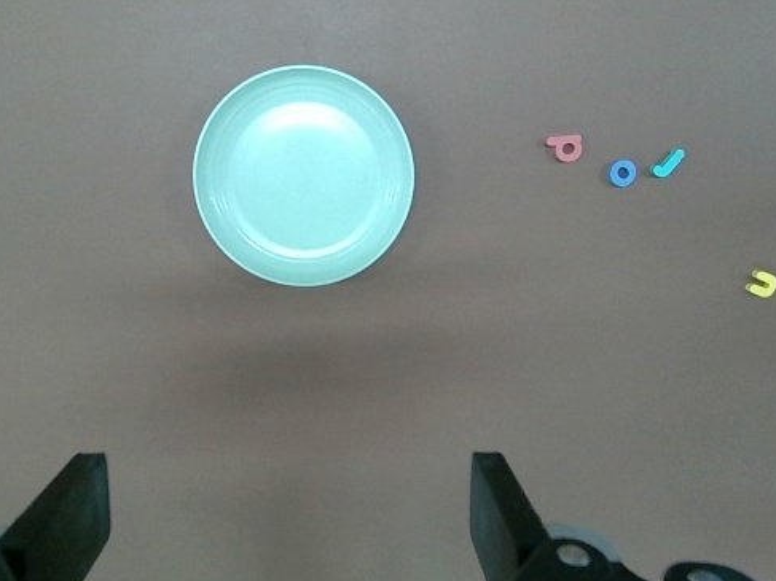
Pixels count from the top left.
how far forward along the tool axis is the green plate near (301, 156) relative to the finger tips
Answer:
41.5 cm
